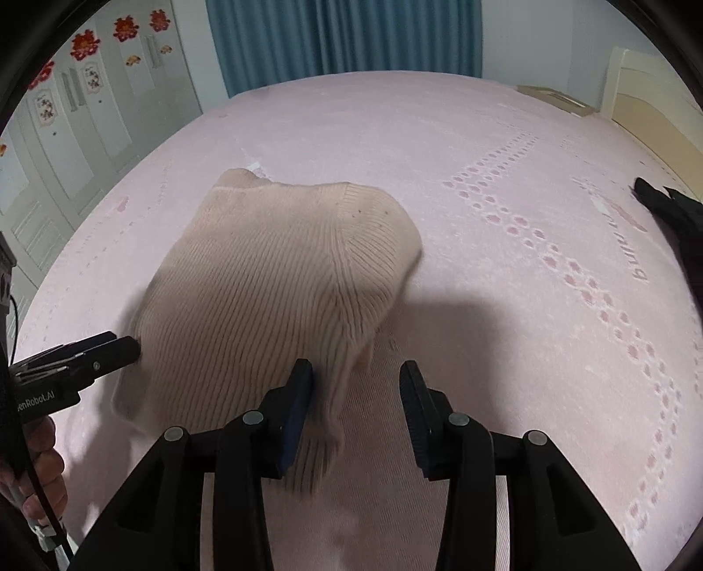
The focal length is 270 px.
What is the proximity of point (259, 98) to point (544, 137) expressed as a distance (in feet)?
3.361

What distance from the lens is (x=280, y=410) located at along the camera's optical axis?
82 mm

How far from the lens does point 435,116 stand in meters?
0.474

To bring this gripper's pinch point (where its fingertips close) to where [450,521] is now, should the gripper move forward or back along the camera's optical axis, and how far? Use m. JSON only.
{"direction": "back", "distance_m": 0.088}

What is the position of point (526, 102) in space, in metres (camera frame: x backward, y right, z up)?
(-0.643, 0.616, 0.717)

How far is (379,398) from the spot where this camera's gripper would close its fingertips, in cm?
5.0

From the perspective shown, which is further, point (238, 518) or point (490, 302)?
point (490, 302)

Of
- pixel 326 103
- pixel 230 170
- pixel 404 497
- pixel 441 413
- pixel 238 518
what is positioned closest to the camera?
pixel 238 518

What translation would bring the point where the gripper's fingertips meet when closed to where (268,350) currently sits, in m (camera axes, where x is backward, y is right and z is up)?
(-0.009, -0.049, 0.010)

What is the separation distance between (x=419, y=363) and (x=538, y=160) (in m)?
0.430

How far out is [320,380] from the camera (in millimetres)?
125

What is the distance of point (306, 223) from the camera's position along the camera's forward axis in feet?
0.664

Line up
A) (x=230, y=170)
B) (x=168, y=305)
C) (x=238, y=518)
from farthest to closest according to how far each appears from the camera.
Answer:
(x=230, y=170), (x=168, y=305), (x=238, y=518)

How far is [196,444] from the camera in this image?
66mm

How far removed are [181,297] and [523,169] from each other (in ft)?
1.513

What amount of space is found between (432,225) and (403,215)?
0.225ft

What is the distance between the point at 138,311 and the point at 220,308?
84 millimetres

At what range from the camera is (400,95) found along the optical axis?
606 mm

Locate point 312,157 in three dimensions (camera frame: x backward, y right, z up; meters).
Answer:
(-0.376, -0.070, 0.221)

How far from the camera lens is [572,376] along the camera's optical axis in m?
0.155

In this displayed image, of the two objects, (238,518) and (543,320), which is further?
(543,320)

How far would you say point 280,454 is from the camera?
0.217 ft

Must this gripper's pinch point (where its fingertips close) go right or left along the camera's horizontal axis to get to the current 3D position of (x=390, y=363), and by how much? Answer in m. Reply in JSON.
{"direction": "right", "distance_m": 0.022}

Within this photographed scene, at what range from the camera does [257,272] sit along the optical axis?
173 millimetres

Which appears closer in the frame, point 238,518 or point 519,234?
point 238,518

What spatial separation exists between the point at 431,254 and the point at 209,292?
18.5 centimetres

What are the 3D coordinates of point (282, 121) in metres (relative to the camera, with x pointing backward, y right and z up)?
(-0.526, -0.177, 0.423)
